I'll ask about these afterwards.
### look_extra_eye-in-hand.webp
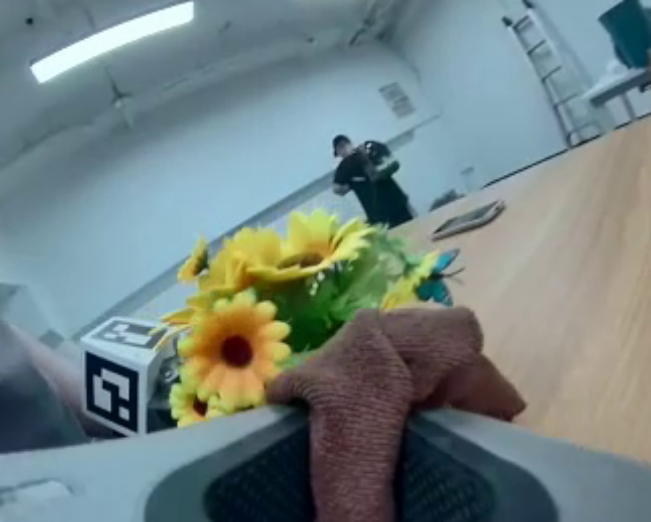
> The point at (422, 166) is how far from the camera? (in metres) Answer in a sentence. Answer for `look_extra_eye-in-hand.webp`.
The distance from the camera to the point at (422, 166) is 3.9 m.
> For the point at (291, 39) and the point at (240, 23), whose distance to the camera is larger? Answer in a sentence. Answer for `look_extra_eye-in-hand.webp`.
Comparing the point at (291, 39) with the point at (240, 23), the object at greater depth is the point at (291, 39).
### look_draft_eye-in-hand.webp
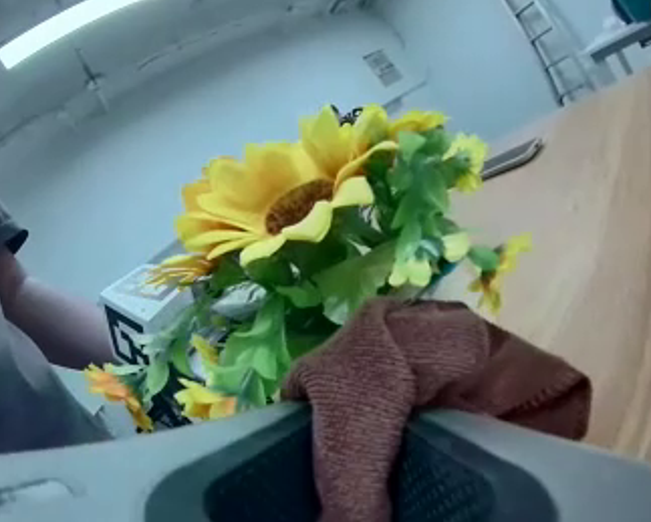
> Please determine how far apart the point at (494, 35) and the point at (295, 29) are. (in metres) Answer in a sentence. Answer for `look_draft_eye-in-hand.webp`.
The 3D distance between the point at (494, 35) and the point at (295, 29) comes to 2.4 m.
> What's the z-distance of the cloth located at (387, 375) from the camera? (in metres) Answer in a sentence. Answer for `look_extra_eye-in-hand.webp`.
Relative to the camera, the cloth located at (387, 375) sits at a depth of 0.1 m.
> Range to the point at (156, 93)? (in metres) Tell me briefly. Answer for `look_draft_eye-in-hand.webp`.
The point at (156, 93) sits 2.7 m from the camera.
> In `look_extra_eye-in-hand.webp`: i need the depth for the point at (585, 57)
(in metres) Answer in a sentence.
The point at (585, 57) appears at a camera distance of 2.1 m.
